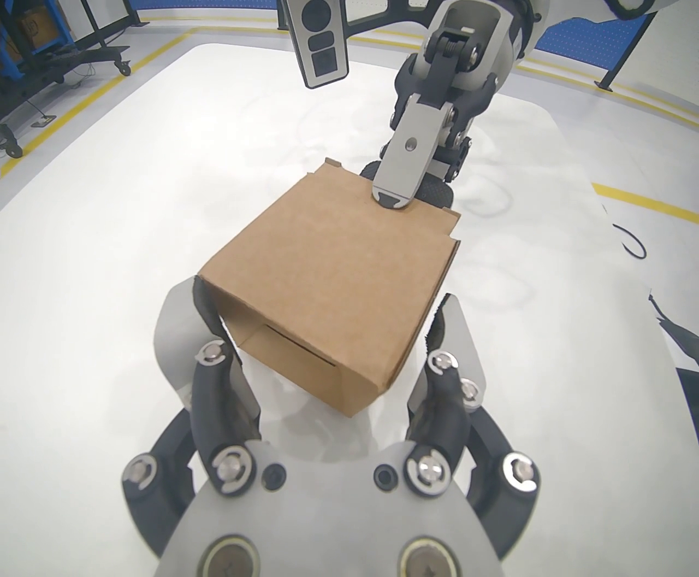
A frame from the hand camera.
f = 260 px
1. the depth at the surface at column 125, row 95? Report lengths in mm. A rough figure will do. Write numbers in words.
One thousand five hundred twenty-eight millimetres.
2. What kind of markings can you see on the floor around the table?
Yellow lines
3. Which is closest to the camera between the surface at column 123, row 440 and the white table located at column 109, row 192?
The surface at column 123, row 440.
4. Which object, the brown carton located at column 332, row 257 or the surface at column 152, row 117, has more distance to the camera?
The surface at column 152, row 117.
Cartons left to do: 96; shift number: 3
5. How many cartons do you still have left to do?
96 cartons
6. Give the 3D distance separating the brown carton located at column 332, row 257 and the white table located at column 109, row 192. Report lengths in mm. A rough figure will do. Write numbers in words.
Two hundred forty-four millimetres.
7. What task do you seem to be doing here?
Two robot arms seem to be handling or folding a cardboard box on a white table.
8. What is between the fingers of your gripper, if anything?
A brown cardboard box is between the gripper's fingers.
